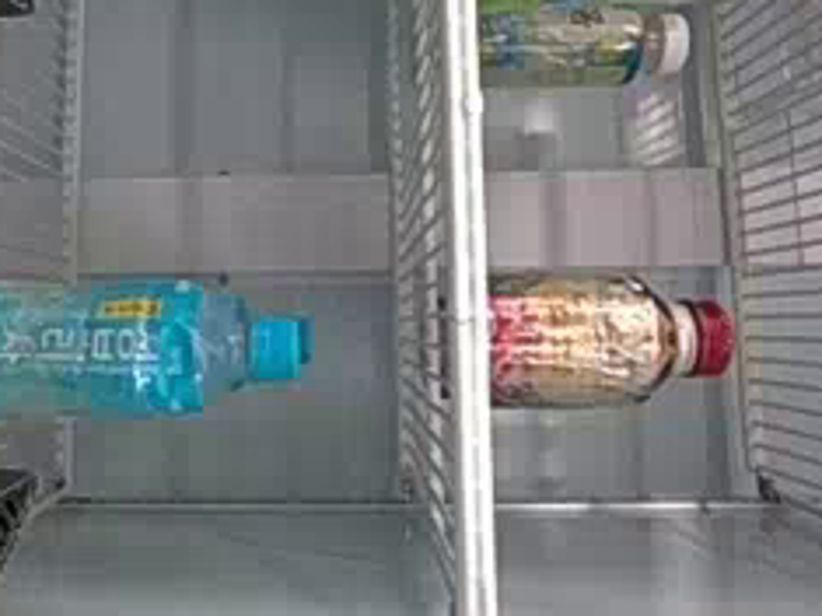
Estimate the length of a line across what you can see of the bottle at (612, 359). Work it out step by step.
Real size ≈ 5.9 cm
Edges: (612, 278), (612, 404)
Size in the image = 404 − 278 = 126 px
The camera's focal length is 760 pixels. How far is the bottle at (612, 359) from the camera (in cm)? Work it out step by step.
Depth = focal length × real size ÷ size in the image = 760 × 5.9 ÷ 126 = 35.6 cm
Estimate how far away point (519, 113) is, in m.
0.67
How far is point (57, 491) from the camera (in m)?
0.64
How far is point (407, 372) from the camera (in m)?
0.62
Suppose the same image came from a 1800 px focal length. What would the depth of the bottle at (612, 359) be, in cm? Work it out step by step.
Depth = focal length × real size ÷ size in the image = 1800 × 5.9 ÷ 126 = 84.3 cm
